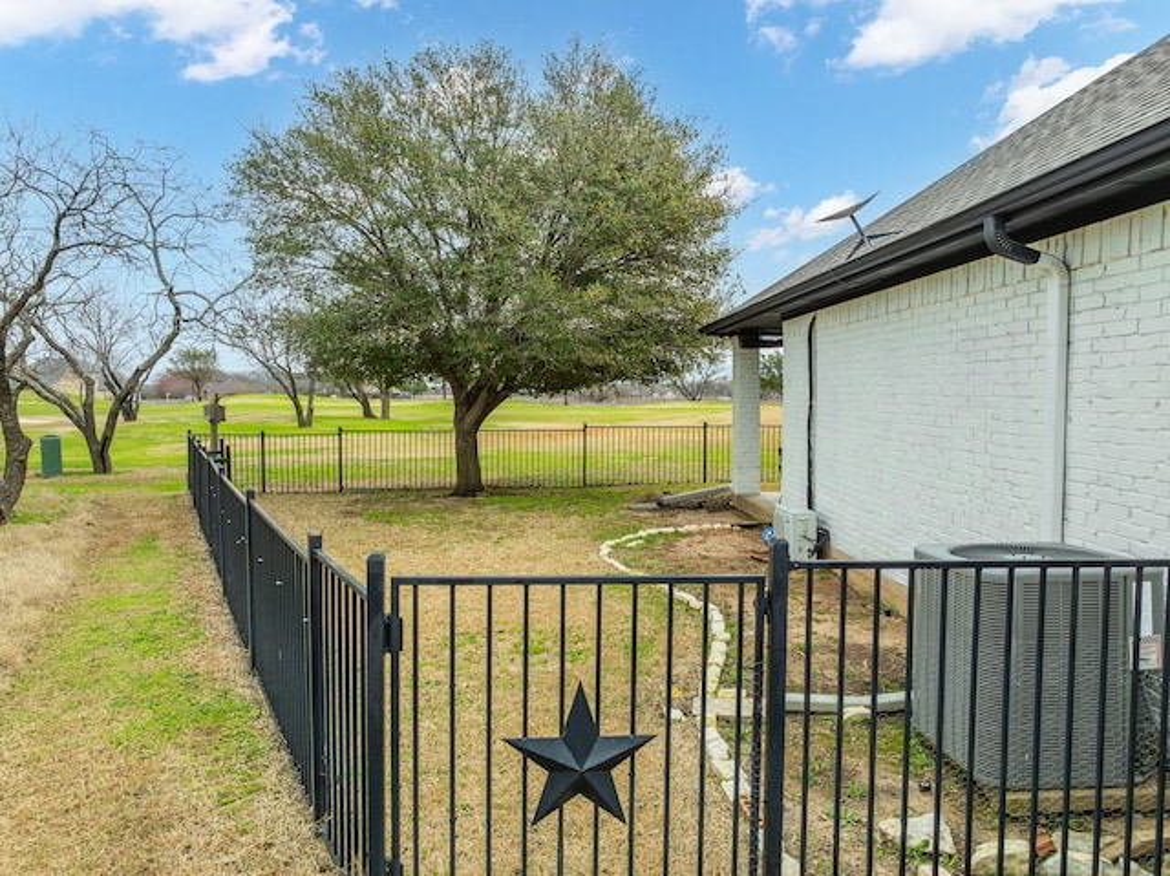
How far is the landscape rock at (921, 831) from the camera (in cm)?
293.0
